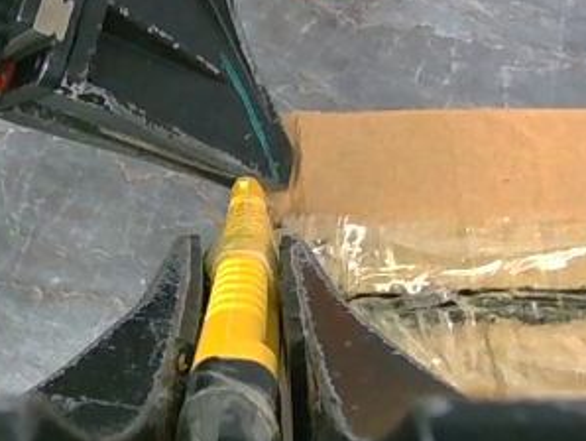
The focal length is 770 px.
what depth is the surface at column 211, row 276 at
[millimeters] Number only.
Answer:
123
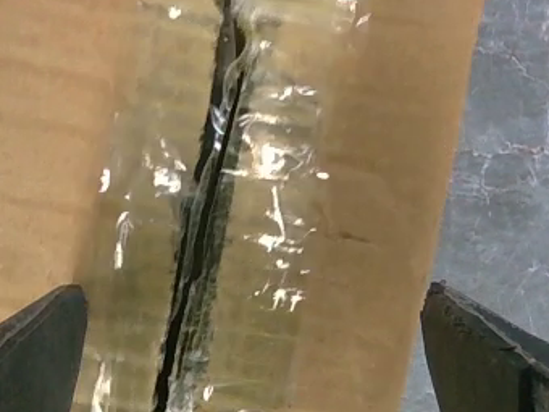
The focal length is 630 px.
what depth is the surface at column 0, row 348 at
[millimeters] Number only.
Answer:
104
